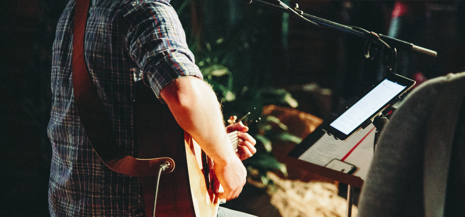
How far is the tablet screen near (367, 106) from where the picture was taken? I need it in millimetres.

roughly 850 mm

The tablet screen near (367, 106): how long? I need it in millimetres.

roughly 180 mm

